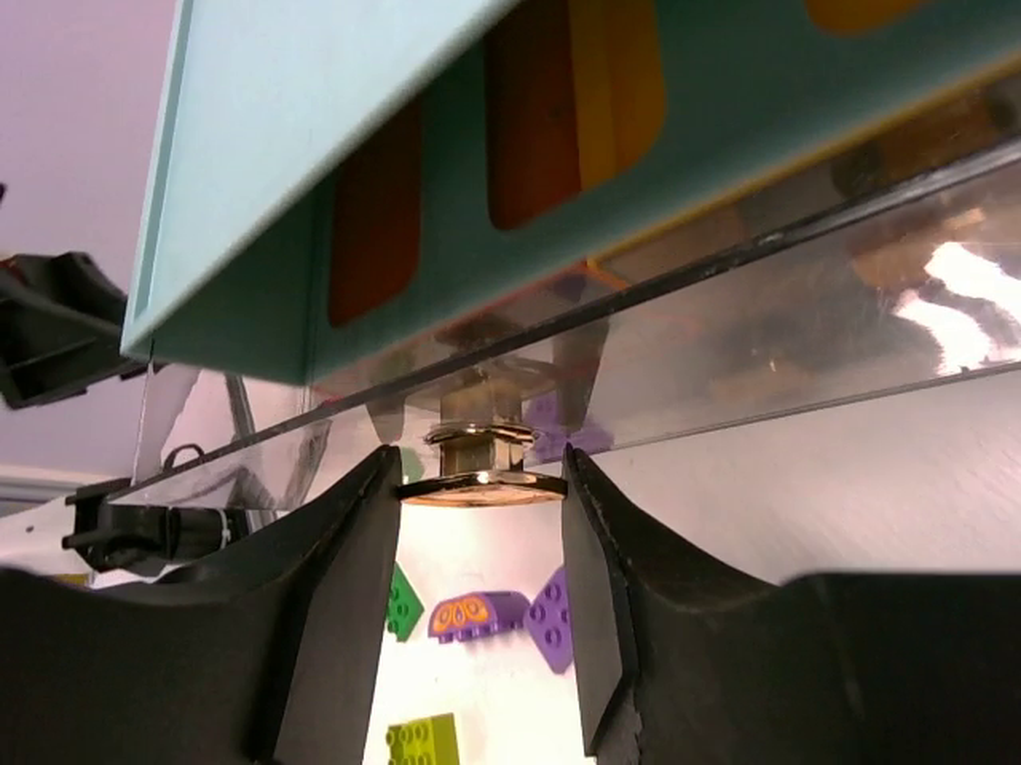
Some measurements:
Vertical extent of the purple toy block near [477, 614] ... 3.1 centimetres.
